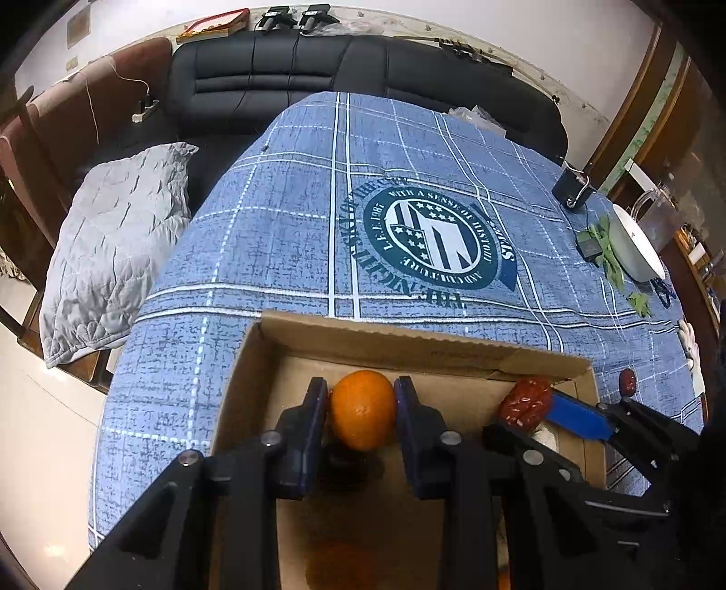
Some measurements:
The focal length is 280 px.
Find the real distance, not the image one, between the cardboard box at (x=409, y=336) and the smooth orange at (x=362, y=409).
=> 3.6 centimeters
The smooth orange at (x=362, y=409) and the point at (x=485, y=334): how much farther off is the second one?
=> 6.3 centimeters
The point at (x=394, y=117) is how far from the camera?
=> 31.2 centimeters
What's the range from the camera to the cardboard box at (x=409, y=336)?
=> 11.6 centimeters
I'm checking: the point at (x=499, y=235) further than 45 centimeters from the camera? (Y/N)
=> N
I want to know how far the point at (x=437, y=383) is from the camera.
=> 14.4 centimeters
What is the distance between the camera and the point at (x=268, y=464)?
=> 6.6 centimeters
